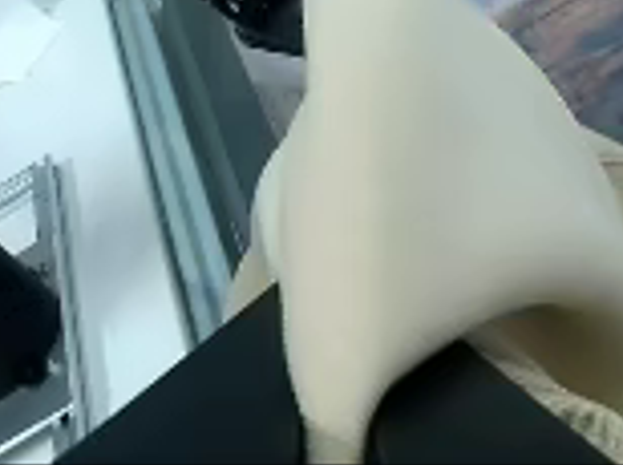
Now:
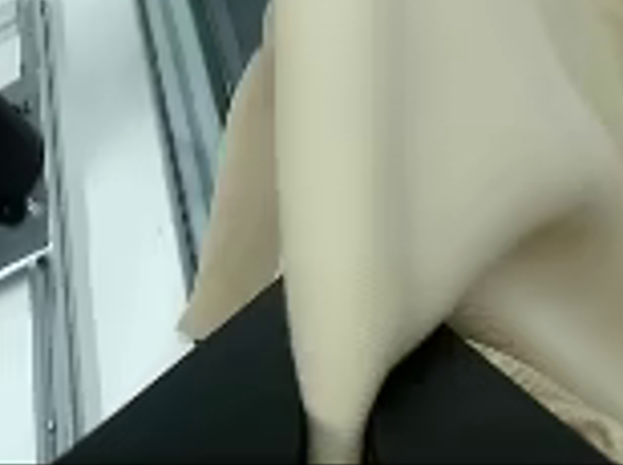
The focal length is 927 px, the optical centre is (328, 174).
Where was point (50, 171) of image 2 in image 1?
[69, 330]
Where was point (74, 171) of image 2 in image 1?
[92, 328]
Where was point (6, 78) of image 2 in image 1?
[22, 244]
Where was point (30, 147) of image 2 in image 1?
[48, 305]
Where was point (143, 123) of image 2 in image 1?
[156, 275]
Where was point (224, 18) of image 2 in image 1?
[228, 168]
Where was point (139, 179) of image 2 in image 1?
[155, 331]
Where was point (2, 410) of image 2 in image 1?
out of view
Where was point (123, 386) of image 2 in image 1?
out of view
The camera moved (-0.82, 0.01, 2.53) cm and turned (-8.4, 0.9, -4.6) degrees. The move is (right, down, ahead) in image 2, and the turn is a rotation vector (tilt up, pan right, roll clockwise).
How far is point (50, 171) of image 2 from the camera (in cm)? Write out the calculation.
Same point in image 1: (69, 330)
Lens distortion: small
Corrected for the turn = (69, 330) rotated by (8.4, -0.9, 4.6) degrees = (50, 172)
Shift in y = 172 - 171 = 1 px, too small to triangulate
Depth by eye ≈ 65.9 cm
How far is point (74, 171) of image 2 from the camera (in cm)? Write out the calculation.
Same point in image 1: (92, 328)
Lens distortion: small
Corrected for the turn = (92, 328) rotated by (8.4, -0.9, 4.6) degrees = (73, 171)
Shift in x = 73 - 74 = -1 px, too small to triangulate
Depth by eye ≈ 67.1 cm
